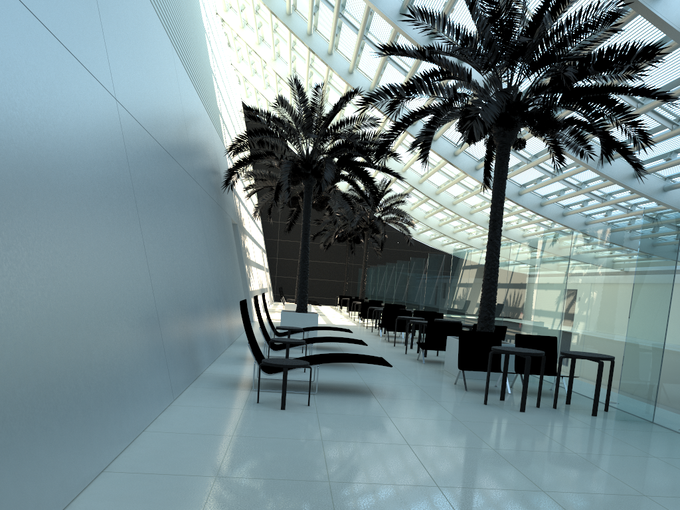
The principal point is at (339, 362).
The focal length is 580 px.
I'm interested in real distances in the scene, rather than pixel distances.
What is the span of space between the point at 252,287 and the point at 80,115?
650 inches

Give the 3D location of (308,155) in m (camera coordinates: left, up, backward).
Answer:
(0.83, 5.42, -15.16)

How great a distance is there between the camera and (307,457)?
15.8ft

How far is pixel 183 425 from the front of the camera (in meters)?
5.56

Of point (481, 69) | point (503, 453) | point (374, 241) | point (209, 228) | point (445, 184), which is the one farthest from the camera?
point (374, 241)

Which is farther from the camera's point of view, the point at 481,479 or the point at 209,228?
the point at 209,228

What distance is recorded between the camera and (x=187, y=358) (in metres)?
7.71

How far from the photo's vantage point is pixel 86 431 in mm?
3952

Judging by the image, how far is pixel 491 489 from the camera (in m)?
4.37

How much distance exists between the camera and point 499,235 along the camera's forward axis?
10.3 meters

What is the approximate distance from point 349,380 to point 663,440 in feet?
14.1

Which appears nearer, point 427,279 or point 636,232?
point 636,232

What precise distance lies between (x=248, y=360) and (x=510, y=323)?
18.8 feet

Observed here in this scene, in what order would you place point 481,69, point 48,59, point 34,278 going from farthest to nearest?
point 481,69, point 48,59, point 34,278

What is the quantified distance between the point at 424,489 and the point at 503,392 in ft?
14.0

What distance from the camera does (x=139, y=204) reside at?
21.0 ft

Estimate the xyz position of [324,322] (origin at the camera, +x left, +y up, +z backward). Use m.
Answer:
(0.60, 1.55, -22.27)

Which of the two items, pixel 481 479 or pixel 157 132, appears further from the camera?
pixel 157 132

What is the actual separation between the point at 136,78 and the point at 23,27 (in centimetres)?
356

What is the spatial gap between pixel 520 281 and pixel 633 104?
4.91 metres

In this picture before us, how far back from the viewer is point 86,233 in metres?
4.57

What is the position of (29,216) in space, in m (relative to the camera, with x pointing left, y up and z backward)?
(1.92, 0.90, -3.59)

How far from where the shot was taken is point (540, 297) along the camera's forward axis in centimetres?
996
